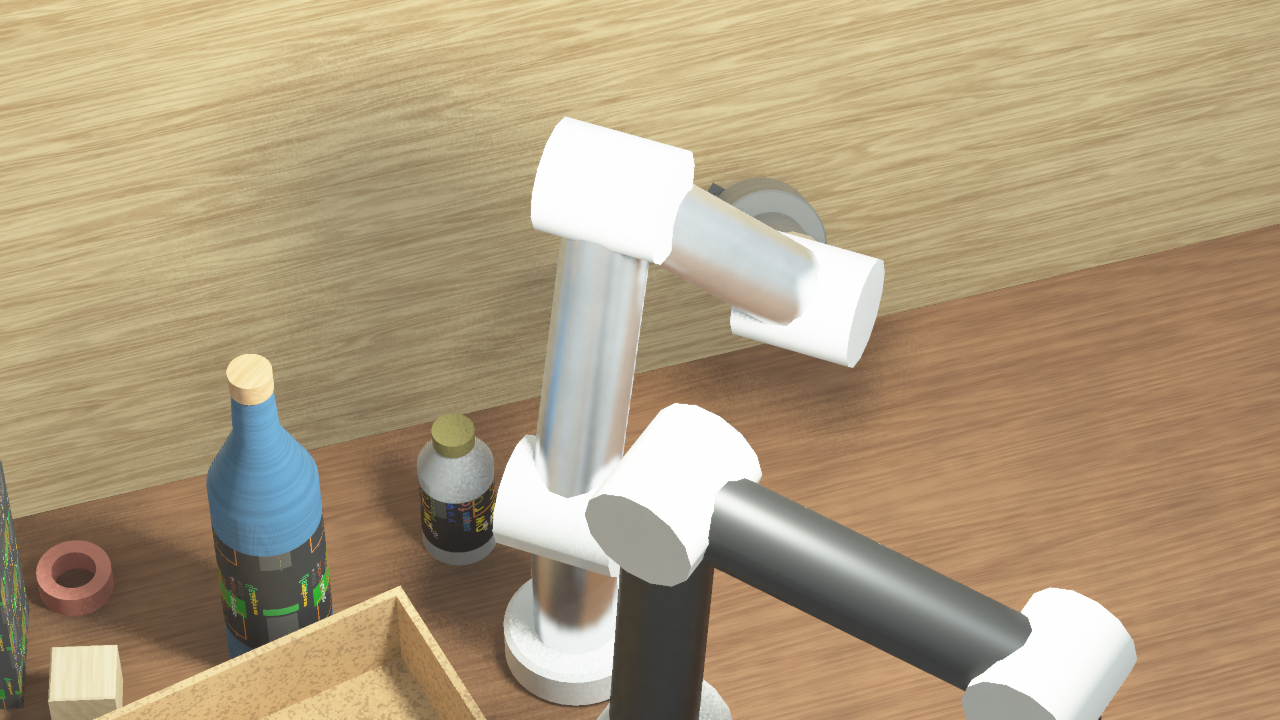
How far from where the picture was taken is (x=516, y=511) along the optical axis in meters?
3.176

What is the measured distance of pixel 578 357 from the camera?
3113 millimetres

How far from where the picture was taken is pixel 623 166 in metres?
3.043

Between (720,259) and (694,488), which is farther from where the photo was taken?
(720,259)

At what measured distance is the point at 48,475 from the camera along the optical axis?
3.754m

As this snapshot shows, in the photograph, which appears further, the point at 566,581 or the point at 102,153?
the point at 102,153

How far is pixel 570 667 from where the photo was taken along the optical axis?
327.9 centimetres

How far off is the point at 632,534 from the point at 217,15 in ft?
2.280

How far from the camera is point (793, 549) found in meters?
2.896

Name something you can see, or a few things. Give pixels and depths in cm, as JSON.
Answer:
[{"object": "block", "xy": [84, 682], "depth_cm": 326.3}]

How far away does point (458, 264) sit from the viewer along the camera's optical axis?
3703mm

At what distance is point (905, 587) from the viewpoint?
9.497 feet

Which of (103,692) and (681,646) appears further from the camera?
(103,692)

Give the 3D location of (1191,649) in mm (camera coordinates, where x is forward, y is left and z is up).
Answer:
(3325, -388, -204)

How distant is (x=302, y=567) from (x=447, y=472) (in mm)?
144

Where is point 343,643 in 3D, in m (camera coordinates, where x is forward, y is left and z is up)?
(3.280, 0.206, -0.197)

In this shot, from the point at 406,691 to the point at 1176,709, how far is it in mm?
537

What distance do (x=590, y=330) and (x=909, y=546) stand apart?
1.296 ft
